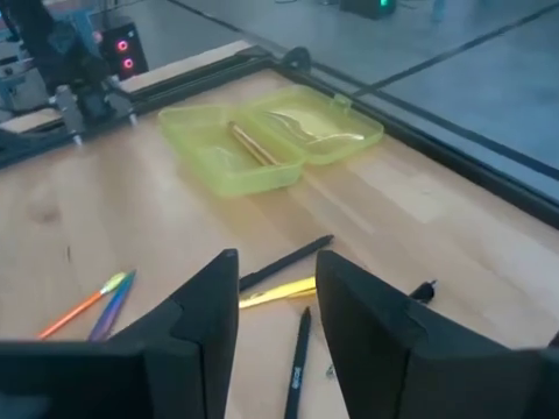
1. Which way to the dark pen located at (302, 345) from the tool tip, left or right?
That's right.
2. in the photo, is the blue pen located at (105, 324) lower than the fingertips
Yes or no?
Yes.
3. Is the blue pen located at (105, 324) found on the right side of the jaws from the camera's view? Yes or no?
No.
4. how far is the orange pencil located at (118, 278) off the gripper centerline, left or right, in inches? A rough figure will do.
Just about 6 in left.
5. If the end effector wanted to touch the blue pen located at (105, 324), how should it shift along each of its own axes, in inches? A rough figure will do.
Move 6 in left, 8 in down and 9 in forward.
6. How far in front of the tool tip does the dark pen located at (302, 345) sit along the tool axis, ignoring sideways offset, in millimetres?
Close to 188 mm.
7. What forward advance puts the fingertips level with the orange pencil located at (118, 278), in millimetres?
Looks like 283 mm.
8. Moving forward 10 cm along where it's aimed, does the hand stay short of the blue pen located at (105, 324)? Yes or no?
Yes.
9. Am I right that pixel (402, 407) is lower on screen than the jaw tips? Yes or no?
Yes.
